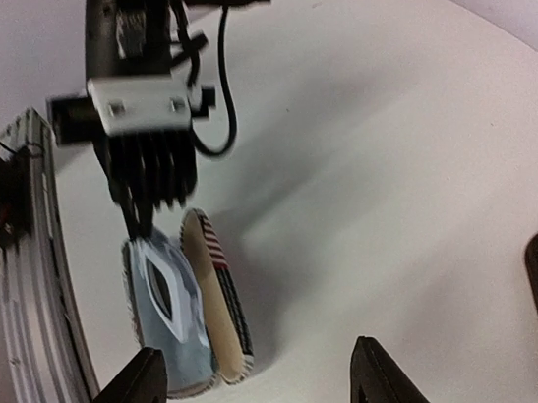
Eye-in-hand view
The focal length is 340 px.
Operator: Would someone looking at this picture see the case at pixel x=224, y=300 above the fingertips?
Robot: yes
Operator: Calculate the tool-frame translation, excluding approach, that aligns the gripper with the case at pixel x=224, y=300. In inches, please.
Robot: left by 0.7 in, then down by 3.7 in
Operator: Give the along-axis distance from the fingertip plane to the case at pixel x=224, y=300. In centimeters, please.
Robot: 12.3 cm
